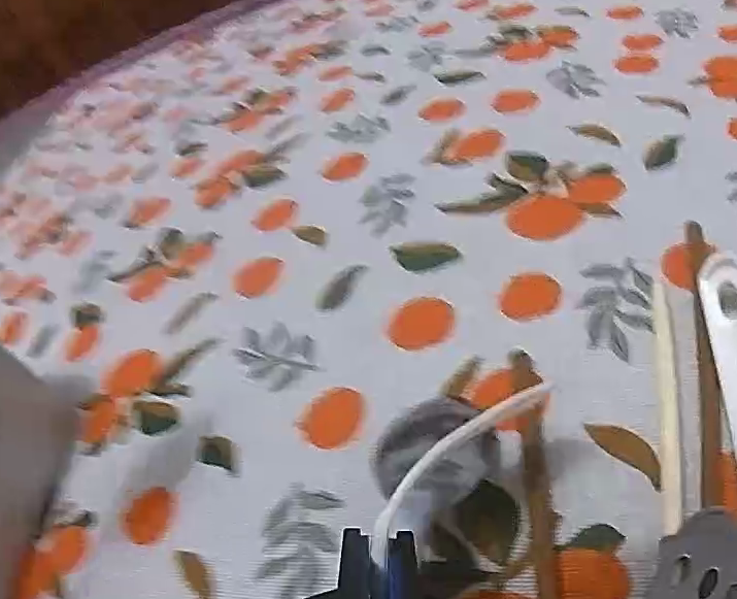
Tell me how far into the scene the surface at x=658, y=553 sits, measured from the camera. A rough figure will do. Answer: 0.12m
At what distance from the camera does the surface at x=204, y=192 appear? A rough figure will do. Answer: 0.32m
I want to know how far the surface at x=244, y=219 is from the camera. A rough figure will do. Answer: 0.29m
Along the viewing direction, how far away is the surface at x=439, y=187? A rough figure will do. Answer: 0.25m
